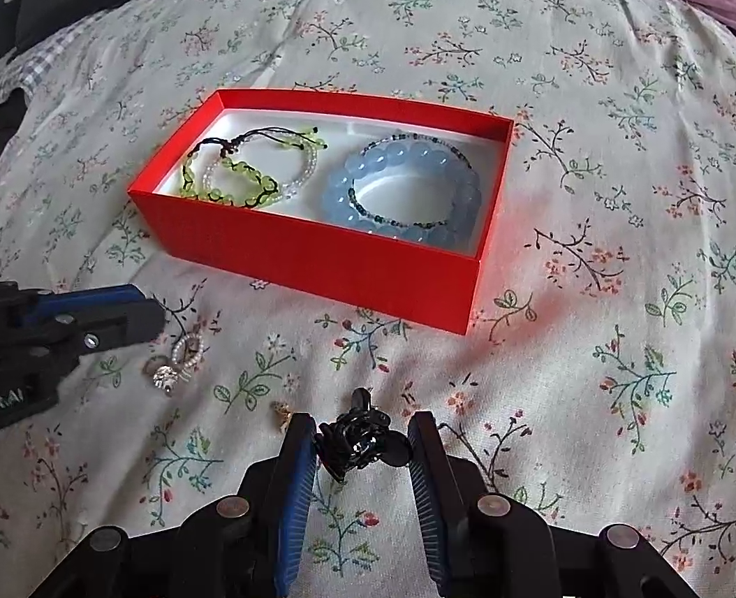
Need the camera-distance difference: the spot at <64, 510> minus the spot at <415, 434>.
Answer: Around 52 millimetres deeper.
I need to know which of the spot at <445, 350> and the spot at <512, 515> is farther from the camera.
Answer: The spot at <445, 350>, by depth.
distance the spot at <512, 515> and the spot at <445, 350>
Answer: My estimate is 118 millimetres.
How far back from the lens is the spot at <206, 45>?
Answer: Approximately 377 millimetres.
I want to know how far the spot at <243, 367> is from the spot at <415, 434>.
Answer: approx 114 millimetres
